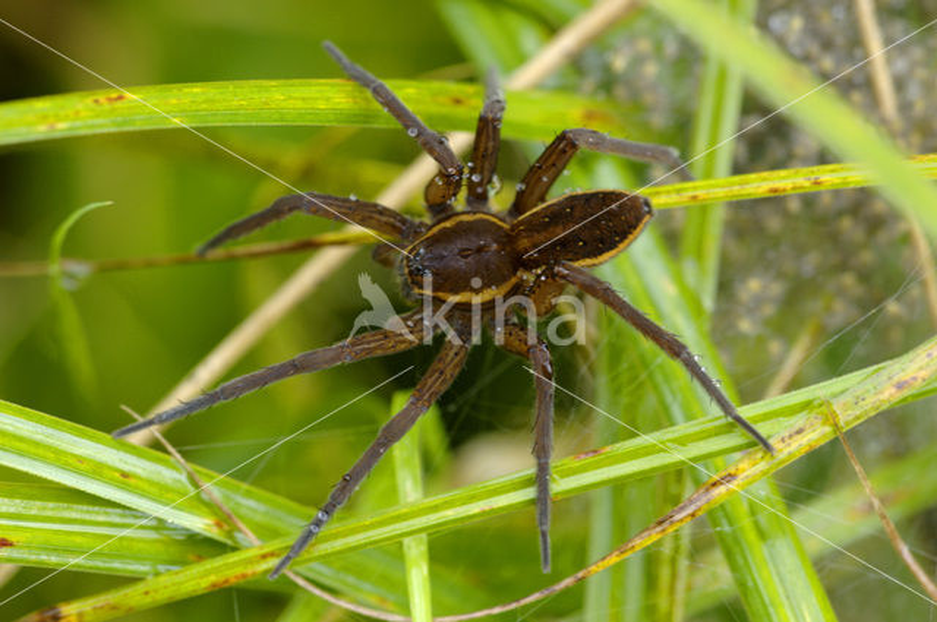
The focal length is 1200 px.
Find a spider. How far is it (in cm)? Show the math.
Location: (472, 277)
Edges: (114, 435), (682, 166)
Span in pixels = √((682 - 114)² + (435 - 166)²) = 628 px
Real span ≈ 4.5 cm
Distance from the camera = focal length · real span / span in pixels = 1200 · 4.5 / 628 = 8.6 cm
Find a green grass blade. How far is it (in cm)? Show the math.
Location: (71, 313)
Edges: (69, 214), (88, 403)
Span in pixels = √((88 - 69)² + (403 - 214)²) = 190 px
Real span ≈ 1.5 cm
Distance from the camera = focal length · real span / span in pixels = 1200 · 1.5 / 190 = 9.5 cm
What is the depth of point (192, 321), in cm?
10.1
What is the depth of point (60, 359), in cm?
9.6
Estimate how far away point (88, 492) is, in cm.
7.0
